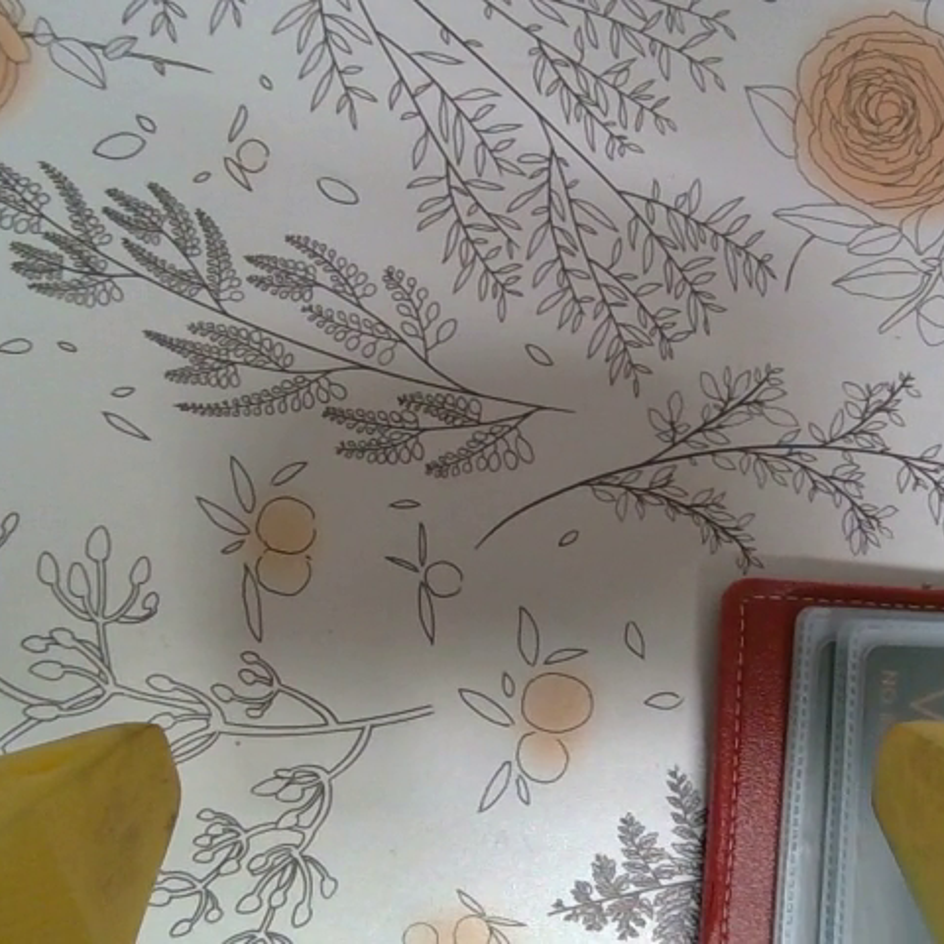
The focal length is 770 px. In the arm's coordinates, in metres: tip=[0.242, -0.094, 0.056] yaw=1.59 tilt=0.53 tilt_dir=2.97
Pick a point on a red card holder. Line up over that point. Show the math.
Red card holder: pixel (762, 608)
Spot straight below the gripper: (526, 680)
Error right in the picture ≈ 0.043 m
Error up in the picture ≈ 0.012 m
Picture right, in the arm's axes = (cos(yaw), sin(yaw)) = (cos(1.59), sin(1.59)) = (-0.019, 1.000)
Picture up, in the arm's axes = (-sin(yaw), cos(yaw)) = (-1.000, -0.019)
Move = error right * picture right + error up * picture up = 0.043 * (-0.019, 1.000) + 0.012 * (-1.000, -0.019) = (-0.013, 0.043) m
Goal = tip + move = (0.242, -0.094) + (-0.013, 0.043) = (0.229, -0.051) m
Distance to move = sqrt((-0.013)^2 + 0.043^2) = 0.045 m
Lined up already (within 0.02 m)? 0.045 >= 0.02, so no
